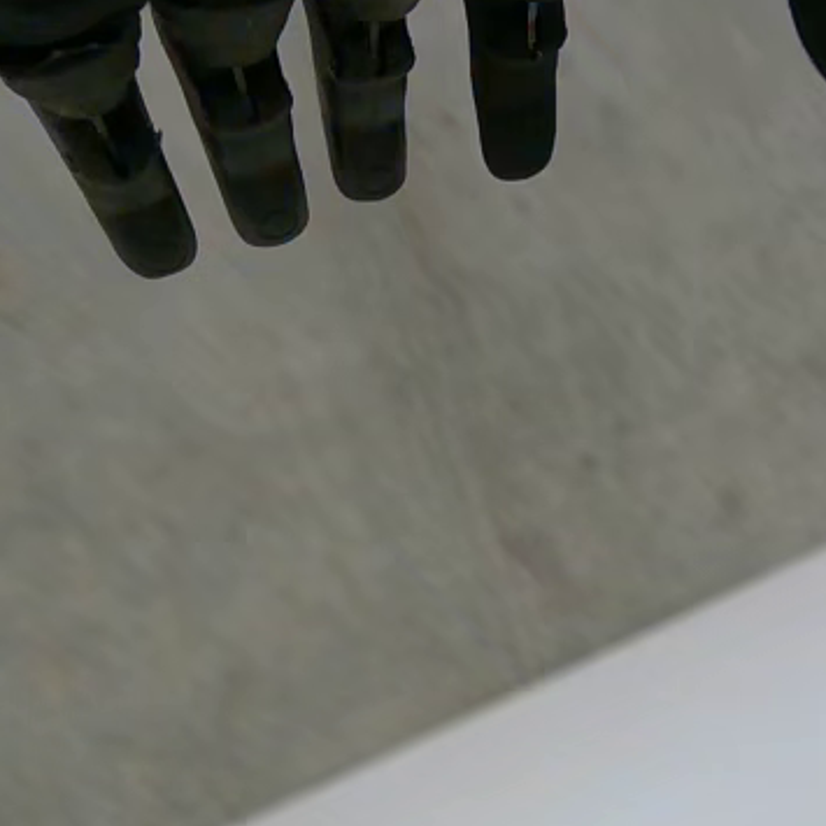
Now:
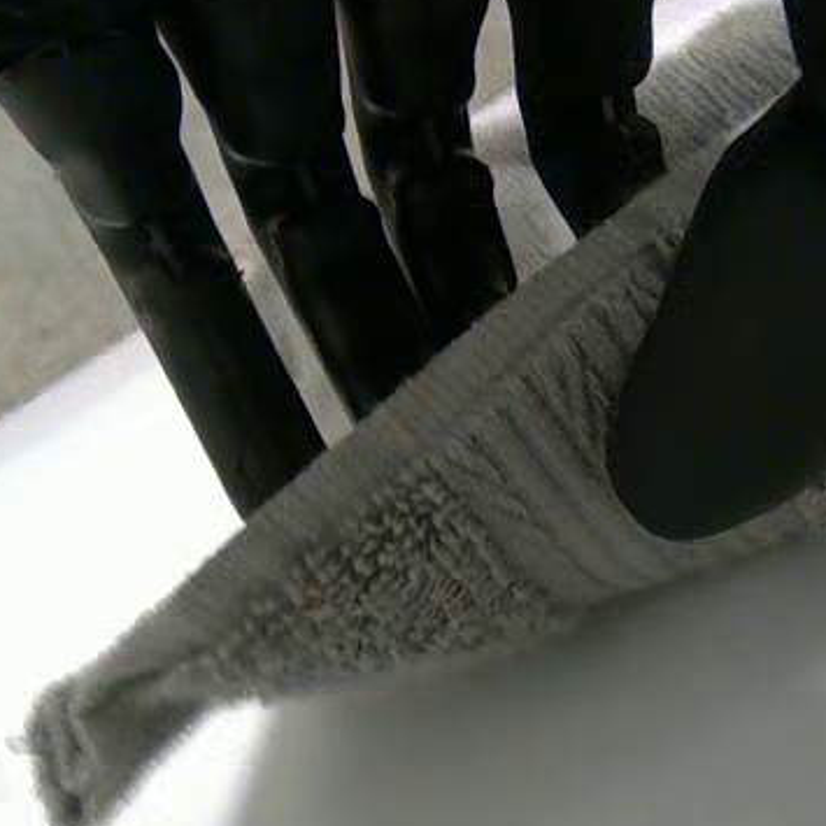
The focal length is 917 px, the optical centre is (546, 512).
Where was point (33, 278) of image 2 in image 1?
[186, 761]
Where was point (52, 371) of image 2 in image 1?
out of view
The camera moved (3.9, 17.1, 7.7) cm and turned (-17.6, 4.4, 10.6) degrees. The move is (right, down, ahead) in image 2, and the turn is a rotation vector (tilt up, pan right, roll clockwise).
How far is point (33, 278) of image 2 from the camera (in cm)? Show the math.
Same point in image 1: (186, 761)
Lens distortion: small
Without the rotation = (186, 761) rotated by (17.6, -4.4, -10.6) degrees = (147, 545)
Disparity in y = 545 - 278 = 267 px
Pixels from centre = 545 - 512 = 33 px
Depth = (focal length * move down - pixels from centre * move ahead) / disparity = (917 * 17.1 - 33 * 7.7) / 267 = (15680.7 - 254.1) / 267 = 15426.6 / 267 = 57.8 cm
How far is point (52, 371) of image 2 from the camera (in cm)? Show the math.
Same point in image 1: out of view, so can't triangulate
Depth by eye ~ 58.4 cm
